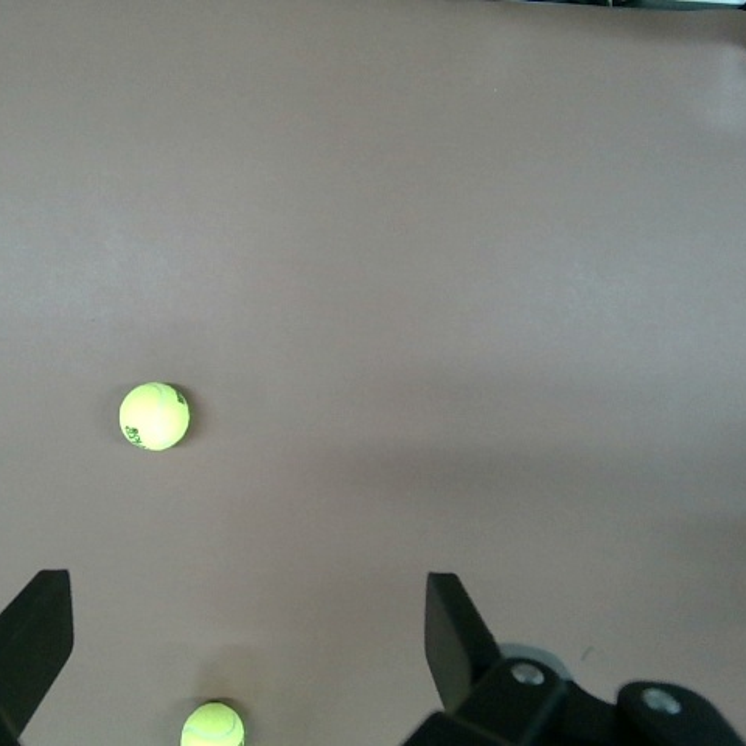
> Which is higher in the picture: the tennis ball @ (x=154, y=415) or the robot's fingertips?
the tennis ball @ (x=154, y=415)
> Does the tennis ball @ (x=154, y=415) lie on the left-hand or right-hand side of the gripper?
left
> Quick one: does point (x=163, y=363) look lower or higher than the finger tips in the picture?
higher
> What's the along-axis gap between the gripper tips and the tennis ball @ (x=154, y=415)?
approximately 422 millimeters
